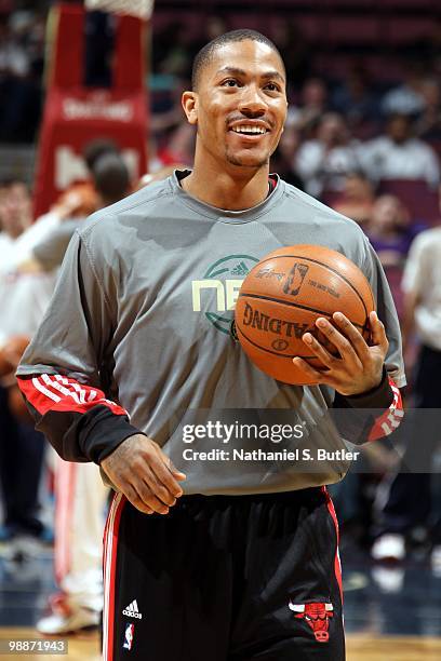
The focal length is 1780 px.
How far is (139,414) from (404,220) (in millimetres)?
9766

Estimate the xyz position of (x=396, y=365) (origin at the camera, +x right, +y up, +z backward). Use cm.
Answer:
(40, -8, -407)

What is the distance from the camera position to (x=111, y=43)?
1301 cm

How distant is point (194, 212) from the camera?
4.03m

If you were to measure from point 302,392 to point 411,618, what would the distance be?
4.61 meters

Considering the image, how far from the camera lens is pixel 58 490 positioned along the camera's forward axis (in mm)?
7998

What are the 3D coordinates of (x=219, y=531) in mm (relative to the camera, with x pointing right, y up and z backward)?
(-1, -433, -3826)

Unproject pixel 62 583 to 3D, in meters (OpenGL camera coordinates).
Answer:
(-0.70, -1.12, -7.88)

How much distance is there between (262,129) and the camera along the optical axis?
3.94m

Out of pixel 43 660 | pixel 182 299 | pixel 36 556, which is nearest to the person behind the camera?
pixel 182 299

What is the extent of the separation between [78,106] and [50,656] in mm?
6156

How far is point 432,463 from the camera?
8637 mm

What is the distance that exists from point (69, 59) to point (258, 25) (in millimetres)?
12421

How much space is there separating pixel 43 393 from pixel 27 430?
729 cm

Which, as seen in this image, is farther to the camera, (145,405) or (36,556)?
(36,556)

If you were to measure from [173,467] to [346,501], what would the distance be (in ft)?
24.1

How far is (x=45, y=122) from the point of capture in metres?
12.7

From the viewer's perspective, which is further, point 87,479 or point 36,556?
point 36,556

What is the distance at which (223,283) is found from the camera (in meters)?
3.89

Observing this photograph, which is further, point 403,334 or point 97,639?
point 403,334

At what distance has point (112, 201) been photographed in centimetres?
842

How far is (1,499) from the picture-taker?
11.1 meters

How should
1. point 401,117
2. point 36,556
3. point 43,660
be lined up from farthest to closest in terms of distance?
point 401,117
point 36,556
point 43,660
